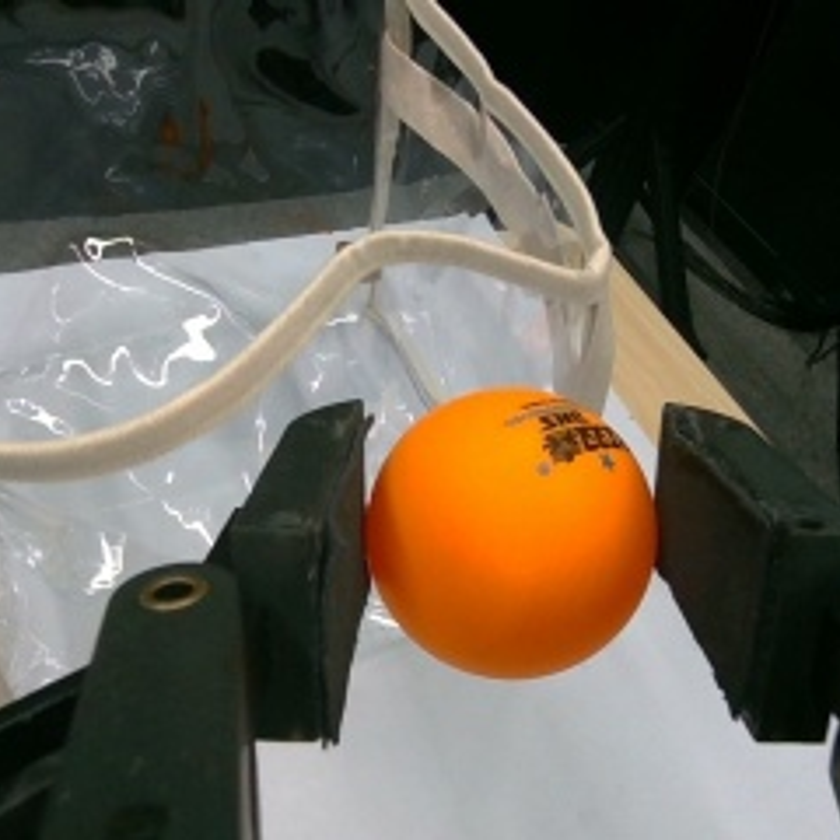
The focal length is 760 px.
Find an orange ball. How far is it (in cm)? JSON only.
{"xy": [509, 530], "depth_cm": 7.8}
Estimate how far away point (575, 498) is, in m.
0.08
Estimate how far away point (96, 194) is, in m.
0.39
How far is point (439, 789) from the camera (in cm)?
30.3
